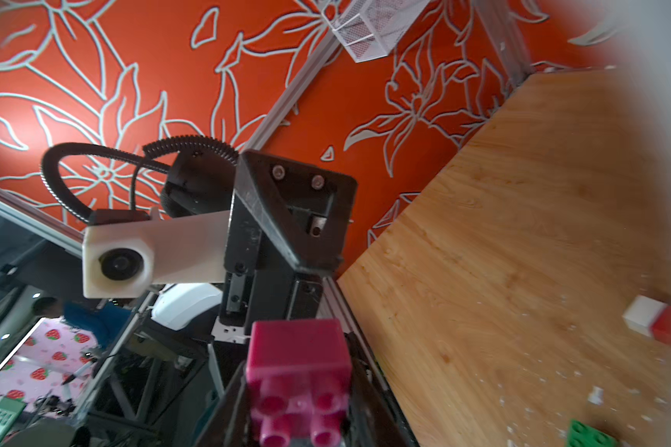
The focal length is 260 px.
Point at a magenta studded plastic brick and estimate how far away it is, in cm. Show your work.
Position in the image: (297, 371)
Edges: (249, 388), (349, 384)
Size in pixels = √((349 - 249)² + (388 - 384)²) = 100 px
Real size ≈ 2.9 cm
Distance = focal length × real size / size in pixels = 260 × 2.9 / 100 = 7.5 cm
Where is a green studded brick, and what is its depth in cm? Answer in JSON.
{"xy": [591, 445], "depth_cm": 27.4}
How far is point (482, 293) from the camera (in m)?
0.468
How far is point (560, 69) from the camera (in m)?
0.617
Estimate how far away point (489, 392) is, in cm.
38.8
